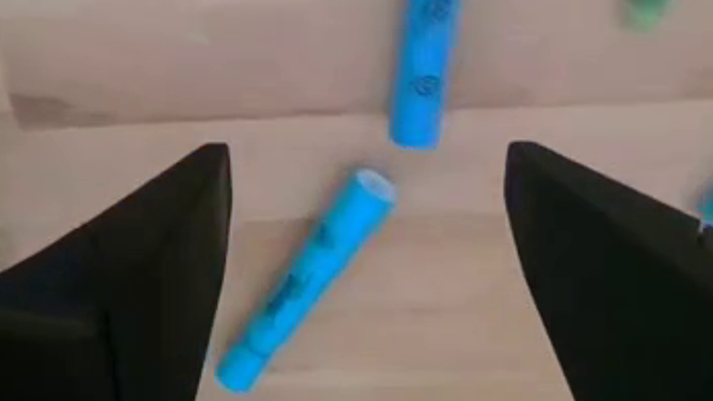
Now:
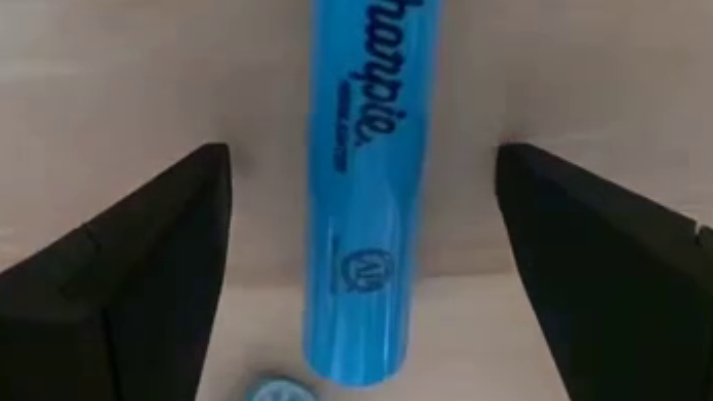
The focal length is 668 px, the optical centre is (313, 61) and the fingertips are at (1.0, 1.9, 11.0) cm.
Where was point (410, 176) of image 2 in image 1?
[445, 45]
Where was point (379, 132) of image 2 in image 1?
[438, 20]
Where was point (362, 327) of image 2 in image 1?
[423, 113]
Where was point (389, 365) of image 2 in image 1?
[434, 137]
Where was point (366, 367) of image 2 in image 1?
[425, 134]
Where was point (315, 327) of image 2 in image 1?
[399, 114]
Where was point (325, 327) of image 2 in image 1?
[401, 116]
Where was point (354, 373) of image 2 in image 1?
[414, 138]
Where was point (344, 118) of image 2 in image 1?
[419, 16]
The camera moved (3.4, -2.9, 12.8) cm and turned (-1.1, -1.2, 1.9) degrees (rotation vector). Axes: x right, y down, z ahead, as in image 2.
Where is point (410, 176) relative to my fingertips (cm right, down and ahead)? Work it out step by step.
In image 1: (445, 45)
Lens distortion: small
Corrected for the turn = (445, 45) rotated by (1.1, 1.2, -1.9) degrees = (459, 27)
Parallax in y = 27 - 176 = -149 px
Pixels from centre = 27 - 61 = -34 px
Depth = (focal length * move down - pixels from centre * move ahead) / parallax = (668 * (-2.9) - (-34) * 12.8) / (-149) = (-1937.2 - (-435.2)) / (-149) = -1502 / (-149) = 10.1 cm
Right of the camera = (x - centre x) * depth / focal length = (410 - 313) * 10.1 / 668 = 1.5 cm
Down from the camera = (y - centre y) * depth / focal length = (176 - 61) * 10.1 / 668 = 1.7 cm
Offset = (right, down, depth) - fingertips = (1.5, 1.7, 10.1) - (1.0, 1.9, 11.0) = (0.5, -0.2, -0.9) cm
Between the fingers? yes
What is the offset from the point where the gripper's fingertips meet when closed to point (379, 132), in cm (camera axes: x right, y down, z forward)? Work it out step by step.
In image 1: (438, 20)
Lens distortion: small
Corrected for the turn = (438, 20) rotated by (1.1, 1.2, -1.9) degrees = (451, 3)
Parallax in y = 3 - 132 = -129 px
Pixels from centre = 3 - 61 = -58 px
Depth = (focal length * move down - pixels from centre * move ahead) / parallax = (668 * (-2.9) - (-58) * 12.8) / (-129) = (-1937.2 - (-742.4)) / (-129) = -1194.8 / (-129) = 9.3 cm
Right of the camera = (x - centre x) * depth / focal length = (379 - 313) * 9.3 / 668 = 0.9 cm
Down from the camera = (y - centre y) * depth / focal length = (132 - 61) * 9.3 / 668 = 1.0 cm
Offset = (right, down, depth) - fingertips = (0.9, 1.0, 9.3) - (1.0, 1.9, 11.0) = (-0.1, -0.9, -1.7) cm
Between the fingers? maybe
